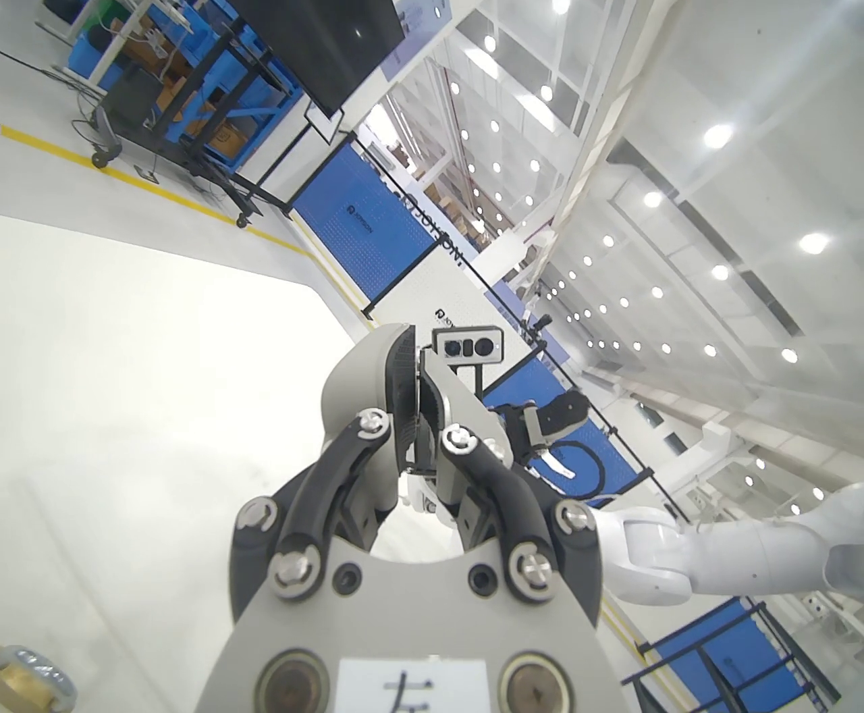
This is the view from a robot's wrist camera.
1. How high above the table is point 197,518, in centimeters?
It's 0.0 centimeters up.
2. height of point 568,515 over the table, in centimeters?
Its height is 26.0 centimeters.
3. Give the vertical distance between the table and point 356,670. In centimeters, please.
It's 22.3 centimeters up.
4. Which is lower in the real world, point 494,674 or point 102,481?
It's point 102,481.
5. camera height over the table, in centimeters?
It's 27.2 centimeters up.
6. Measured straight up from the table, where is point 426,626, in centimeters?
Its height is 23.2 centimeters.
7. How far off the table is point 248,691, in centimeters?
It's 21.0 centimeters up.
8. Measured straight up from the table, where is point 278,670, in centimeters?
Its height is 21.3 centimeters.
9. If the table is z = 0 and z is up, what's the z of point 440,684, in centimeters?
It's 23.3 centimeters up.
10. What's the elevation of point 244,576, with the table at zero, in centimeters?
Its height is 20.4 centimeters.
